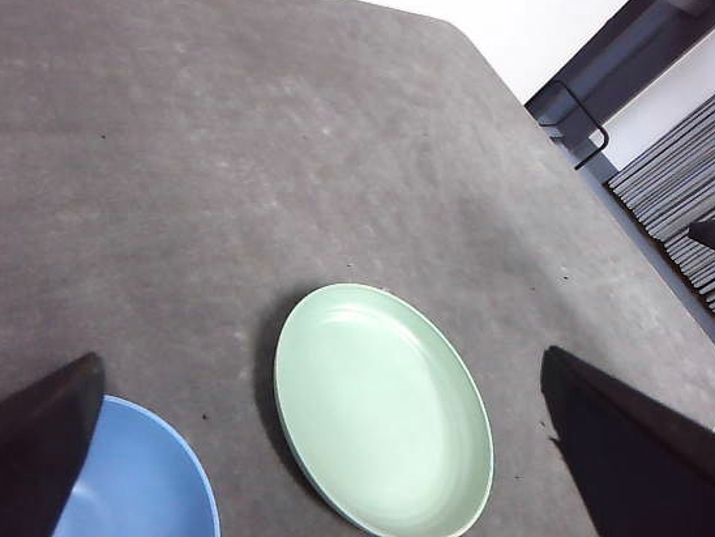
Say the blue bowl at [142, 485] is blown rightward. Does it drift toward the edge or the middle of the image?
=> the middle
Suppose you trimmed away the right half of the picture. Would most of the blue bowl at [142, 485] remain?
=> yes
